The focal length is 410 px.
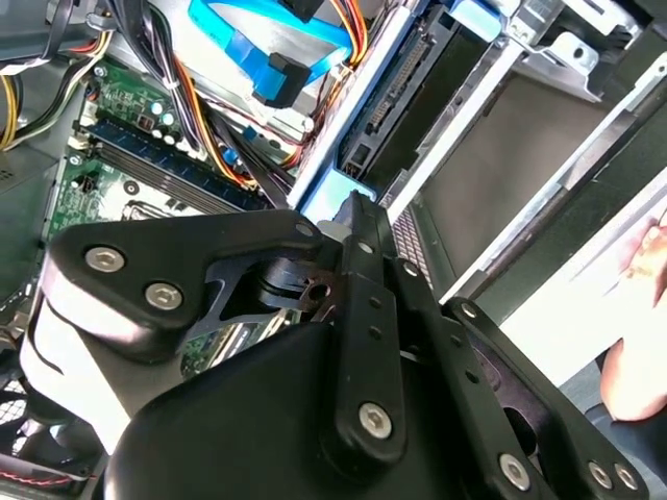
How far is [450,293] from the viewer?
0.18 metres

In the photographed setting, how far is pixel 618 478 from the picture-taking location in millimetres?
83

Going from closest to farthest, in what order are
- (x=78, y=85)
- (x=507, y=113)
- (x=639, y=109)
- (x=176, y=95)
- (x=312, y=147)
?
(x=639, y=109) < (x=312, y=147) < (x=176, y=95) < (x=507, y=113) < (x=78, y=85)

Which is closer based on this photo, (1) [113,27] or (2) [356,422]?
(2) [356,422]

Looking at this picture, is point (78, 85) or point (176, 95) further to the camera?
point (78, 85)

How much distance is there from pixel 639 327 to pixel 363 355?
392mm

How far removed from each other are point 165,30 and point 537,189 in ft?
0.68

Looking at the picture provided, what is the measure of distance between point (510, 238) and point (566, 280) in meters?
0.26

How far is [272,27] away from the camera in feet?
0.92

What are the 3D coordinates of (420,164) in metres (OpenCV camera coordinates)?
(0.035, -0.033, 0.164)

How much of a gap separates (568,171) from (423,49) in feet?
0.23

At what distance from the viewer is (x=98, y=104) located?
0.29 metres

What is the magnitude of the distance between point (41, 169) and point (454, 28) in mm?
310

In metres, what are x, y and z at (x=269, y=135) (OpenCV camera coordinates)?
(-0.040, -0.070, 0.260)

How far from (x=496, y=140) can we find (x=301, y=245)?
0.19 m

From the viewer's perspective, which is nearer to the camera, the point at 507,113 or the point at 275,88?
the point at 275,88

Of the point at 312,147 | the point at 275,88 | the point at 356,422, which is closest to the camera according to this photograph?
the point at 356,422

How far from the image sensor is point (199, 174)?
0.30 meters

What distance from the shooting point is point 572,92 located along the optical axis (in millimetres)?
173

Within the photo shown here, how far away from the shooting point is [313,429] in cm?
6.7

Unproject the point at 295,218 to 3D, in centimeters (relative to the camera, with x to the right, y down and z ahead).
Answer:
(-1.1, -0.8, 12.0)

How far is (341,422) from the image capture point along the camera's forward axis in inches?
2.46

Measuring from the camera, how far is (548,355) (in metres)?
0.42
